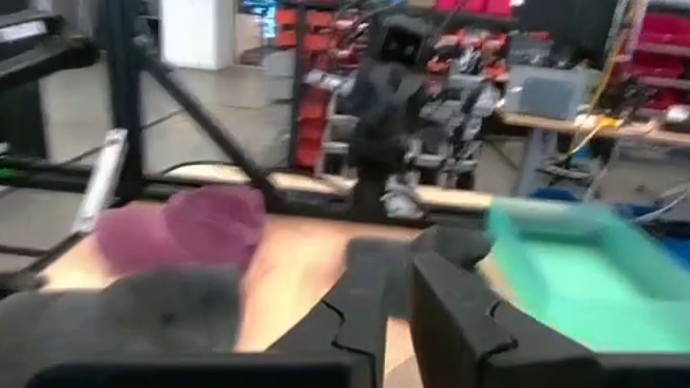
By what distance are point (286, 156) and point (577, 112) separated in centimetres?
162.2

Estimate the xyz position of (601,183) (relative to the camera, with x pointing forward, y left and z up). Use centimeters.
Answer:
(323.5, -191.3, 8.1)

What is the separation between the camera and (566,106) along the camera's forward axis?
2064 mm

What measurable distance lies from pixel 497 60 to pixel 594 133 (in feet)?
1.87

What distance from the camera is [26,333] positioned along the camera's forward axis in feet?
1.14

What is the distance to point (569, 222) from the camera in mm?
651

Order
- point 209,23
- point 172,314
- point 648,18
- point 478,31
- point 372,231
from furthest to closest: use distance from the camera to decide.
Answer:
point 209,23 > point 648,18 > point 478,31 > point 372,231 > point 172,314

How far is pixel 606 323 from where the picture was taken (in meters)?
0.43

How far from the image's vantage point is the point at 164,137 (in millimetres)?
3339

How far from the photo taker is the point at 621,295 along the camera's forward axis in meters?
0.54

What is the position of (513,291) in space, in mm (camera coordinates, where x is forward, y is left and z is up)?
(533, -205, -118)

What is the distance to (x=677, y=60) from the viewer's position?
3.65 meters

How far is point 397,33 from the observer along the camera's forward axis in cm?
45.4

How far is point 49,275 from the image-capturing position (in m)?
0.48

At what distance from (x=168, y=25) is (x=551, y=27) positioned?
375.4cm

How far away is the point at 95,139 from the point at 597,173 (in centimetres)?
352.2

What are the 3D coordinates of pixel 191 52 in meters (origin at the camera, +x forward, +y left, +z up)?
(4.752, 1.641, 1.515)

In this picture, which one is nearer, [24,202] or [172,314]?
[172,314]

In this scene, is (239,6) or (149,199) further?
(239,6)

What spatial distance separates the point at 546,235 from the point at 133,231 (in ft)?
1.85

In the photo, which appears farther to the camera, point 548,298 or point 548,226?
point 548,226

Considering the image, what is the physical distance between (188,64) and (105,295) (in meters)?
4.95

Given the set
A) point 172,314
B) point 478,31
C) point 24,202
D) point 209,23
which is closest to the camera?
point 172,314
